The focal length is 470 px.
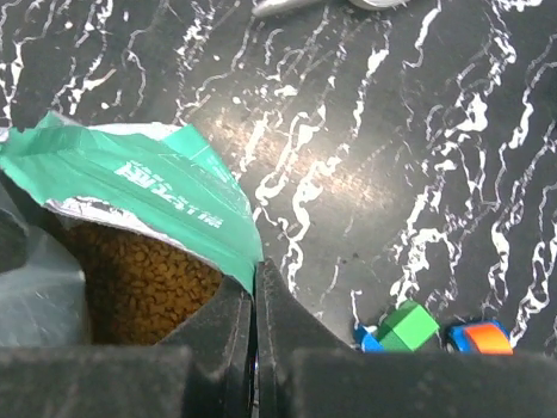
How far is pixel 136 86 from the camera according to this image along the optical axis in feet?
1.57

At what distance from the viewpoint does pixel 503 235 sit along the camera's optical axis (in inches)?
20.52

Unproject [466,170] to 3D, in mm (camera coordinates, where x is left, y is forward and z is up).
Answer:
(-205, 515, 42)

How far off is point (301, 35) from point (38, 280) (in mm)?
414

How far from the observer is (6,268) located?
0.455 feet

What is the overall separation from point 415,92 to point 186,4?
0.26 m

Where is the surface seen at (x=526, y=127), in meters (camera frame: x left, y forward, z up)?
(-0.272, 0.520, 0.090)

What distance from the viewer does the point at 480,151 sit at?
516 mm

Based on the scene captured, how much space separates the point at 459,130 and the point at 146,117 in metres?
0.34

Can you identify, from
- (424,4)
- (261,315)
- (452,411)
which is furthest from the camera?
(424,4)

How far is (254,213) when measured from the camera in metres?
0.49

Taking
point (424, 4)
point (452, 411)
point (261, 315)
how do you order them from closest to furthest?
point (452, 411) → point (261, 315) → point (424, 4)

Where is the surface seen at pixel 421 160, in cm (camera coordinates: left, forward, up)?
(-15.4, 51.0, 5.2)

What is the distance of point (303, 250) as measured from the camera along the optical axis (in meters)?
0.50

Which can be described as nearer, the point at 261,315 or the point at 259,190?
the point at 261,315

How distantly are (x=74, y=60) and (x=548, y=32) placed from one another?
511 millimetres

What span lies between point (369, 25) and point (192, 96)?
0.20 m

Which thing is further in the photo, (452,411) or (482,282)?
(482,282)

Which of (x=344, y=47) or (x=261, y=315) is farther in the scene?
(x=344, y=47)

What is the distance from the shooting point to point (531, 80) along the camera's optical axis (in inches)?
20.46

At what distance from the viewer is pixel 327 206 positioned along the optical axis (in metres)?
0.50

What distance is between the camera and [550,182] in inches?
20.65
